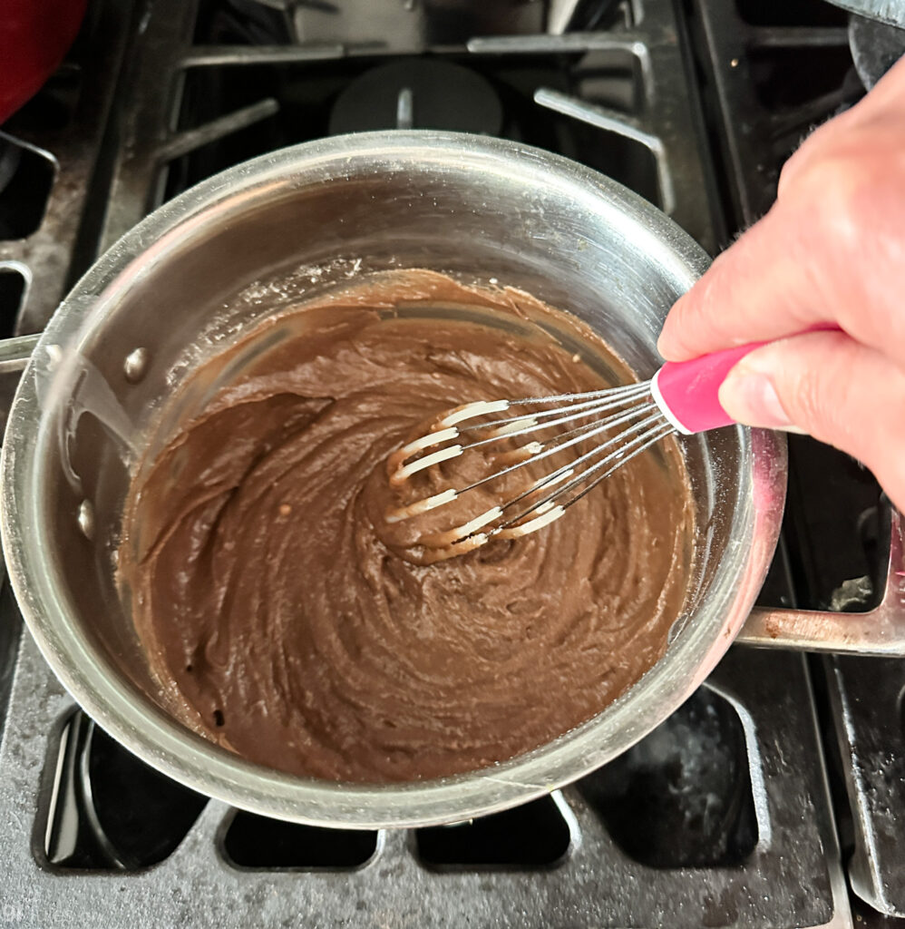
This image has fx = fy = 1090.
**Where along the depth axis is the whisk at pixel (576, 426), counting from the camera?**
11.9 inches

